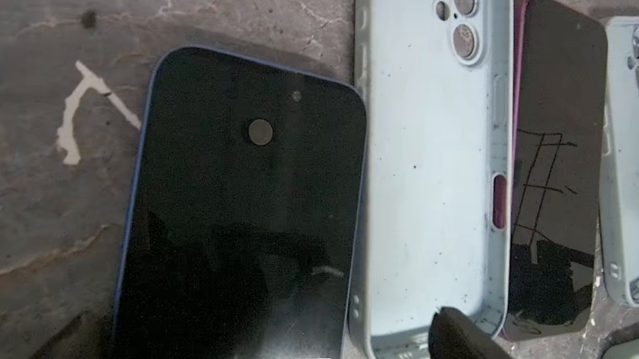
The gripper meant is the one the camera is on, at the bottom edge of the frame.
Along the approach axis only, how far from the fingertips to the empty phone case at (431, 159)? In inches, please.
Around 2.6 in forward.
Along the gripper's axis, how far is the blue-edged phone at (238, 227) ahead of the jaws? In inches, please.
Around 0.9 in to go.
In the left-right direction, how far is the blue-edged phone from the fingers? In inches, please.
From here, 0.3 in to the left.
